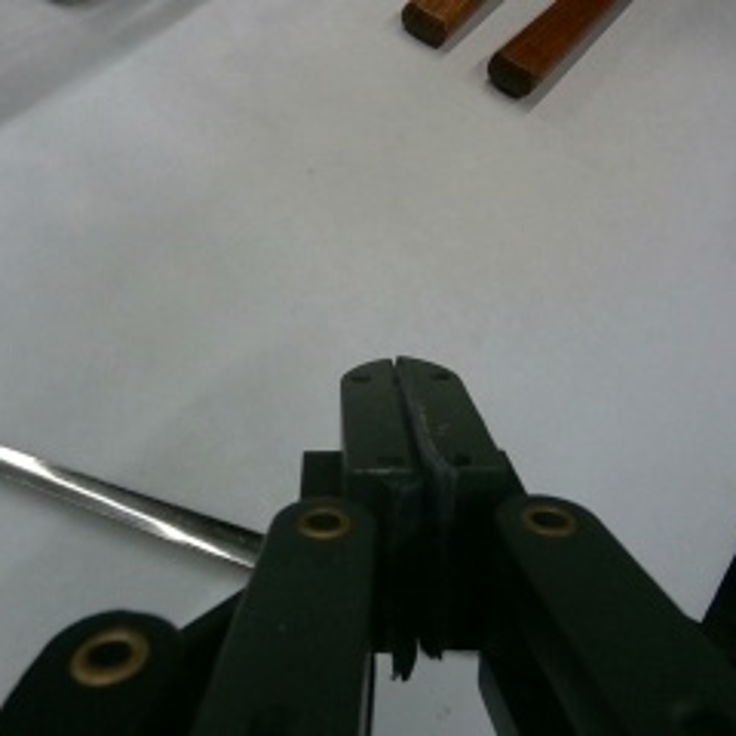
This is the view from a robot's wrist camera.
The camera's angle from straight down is 27°.
